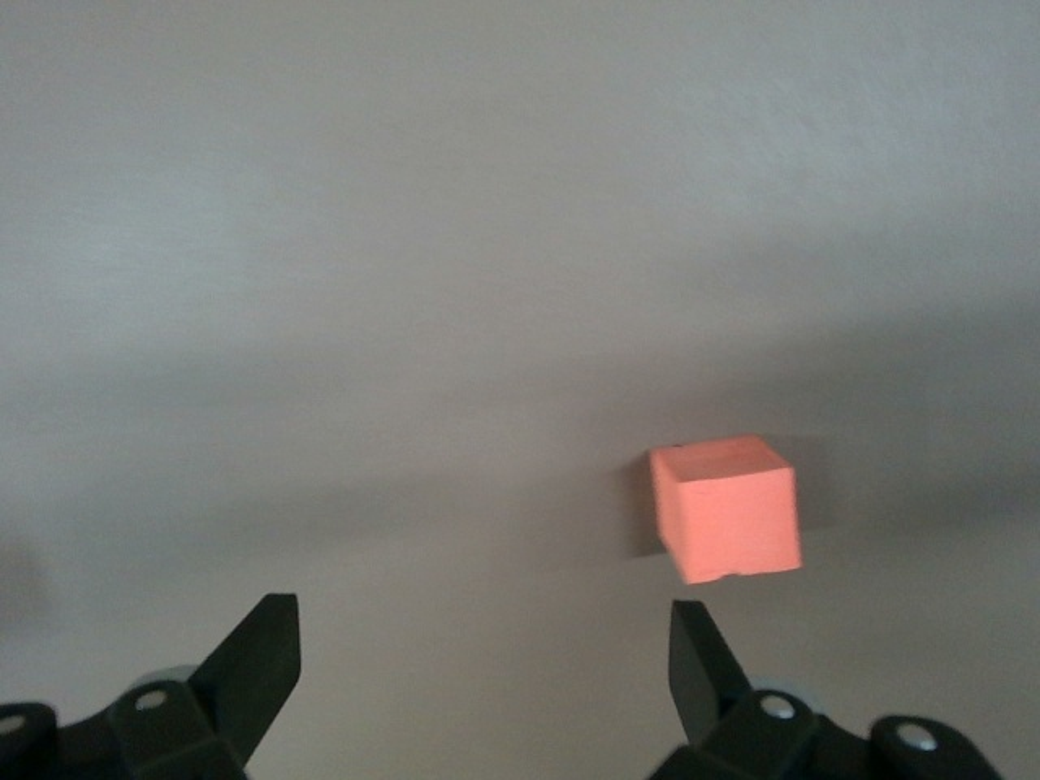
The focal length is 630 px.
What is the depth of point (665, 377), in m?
0.37
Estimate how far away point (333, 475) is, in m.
0.38
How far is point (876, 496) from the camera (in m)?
0.39
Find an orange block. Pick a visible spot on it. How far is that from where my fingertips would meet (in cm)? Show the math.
Where the fingertips would meet: at (485, 635), depth ~ 16.4 cm
Orange block: at (727, 515), depth ~ 32.2 cm
Forward = object depth - fingertip depth = 32.2 - 16.4 = 15.8 cm
Right of the fingertips ~ 11.4 cm
Down from the fingertips ~ -0.1 cm
Distance = sqrt(forward**2 + right**2 + down**2) = sqrt(15.8**2 + 11.4**2 + (-0.1)**2) = 19.5 cm
